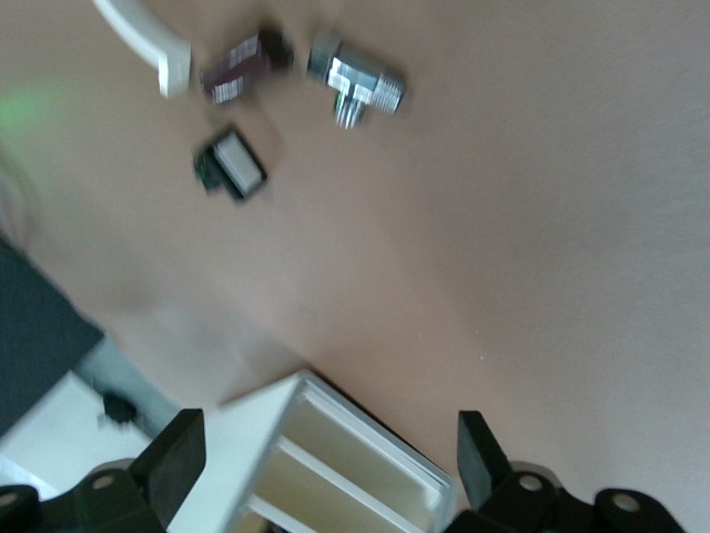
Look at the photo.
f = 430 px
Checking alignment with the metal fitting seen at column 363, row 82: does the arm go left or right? right
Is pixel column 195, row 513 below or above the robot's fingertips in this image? below
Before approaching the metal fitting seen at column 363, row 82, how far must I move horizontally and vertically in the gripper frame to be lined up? 1 cm right; 16 cm up
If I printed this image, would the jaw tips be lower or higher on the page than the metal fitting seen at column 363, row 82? lower
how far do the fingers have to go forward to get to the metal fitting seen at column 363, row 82 9 cm
